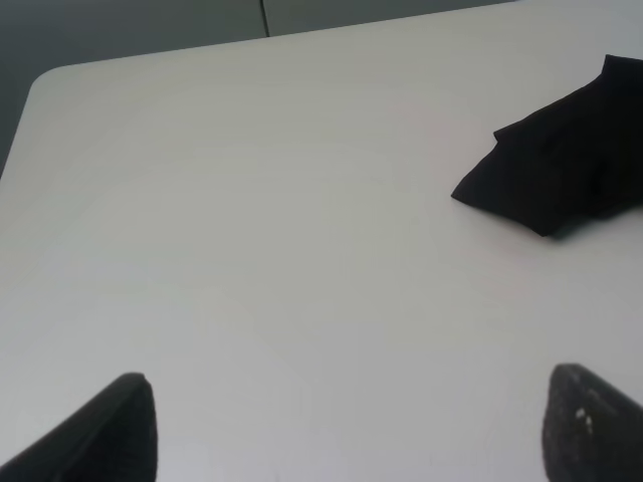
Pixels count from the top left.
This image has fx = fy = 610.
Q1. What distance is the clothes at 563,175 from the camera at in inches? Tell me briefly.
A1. The clothes at 563,175 sits about 18.6 in away.

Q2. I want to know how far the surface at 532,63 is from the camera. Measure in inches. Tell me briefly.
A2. About 23.4 in from the camera.

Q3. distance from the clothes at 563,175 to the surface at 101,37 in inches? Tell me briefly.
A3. Roughly 21.6 in in a straight line.

